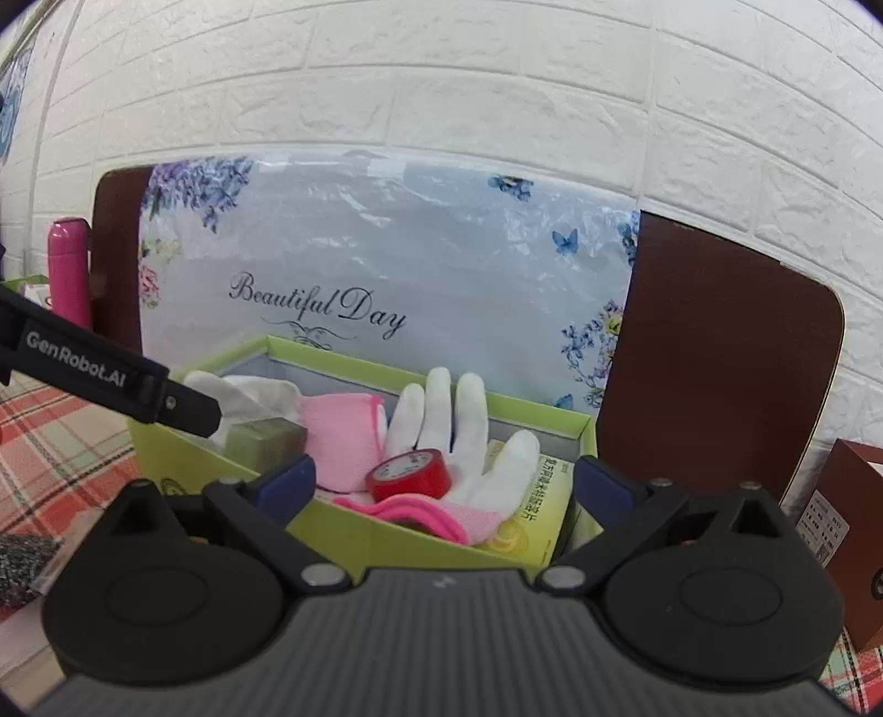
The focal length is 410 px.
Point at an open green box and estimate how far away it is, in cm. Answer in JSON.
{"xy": [354, 533], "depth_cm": 15.9}
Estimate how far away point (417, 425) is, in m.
0.267
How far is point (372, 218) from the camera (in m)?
0.290
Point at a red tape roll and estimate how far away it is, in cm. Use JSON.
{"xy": [411, 475], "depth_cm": 21.1}
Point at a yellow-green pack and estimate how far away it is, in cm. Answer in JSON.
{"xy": [544, 491], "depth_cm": 23.4}
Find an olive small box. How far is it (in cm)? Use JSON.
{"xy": [268, 442], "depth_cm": 20.7}
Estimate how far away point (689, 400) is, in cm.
26.5
